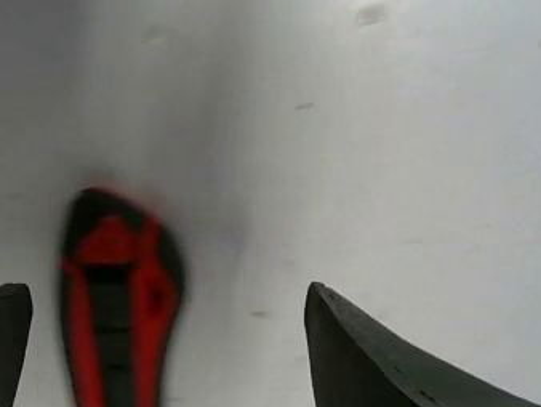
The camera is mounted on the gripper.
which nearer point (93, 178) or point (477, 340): point (93, 178)
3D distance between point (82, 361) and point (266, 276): 0.066m
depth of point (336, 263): 0.207m
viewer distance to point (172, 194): 0.189m
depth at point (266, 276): 0.207m
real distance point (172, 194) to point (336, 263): 0.058m
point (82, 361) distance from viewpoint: 0.196m
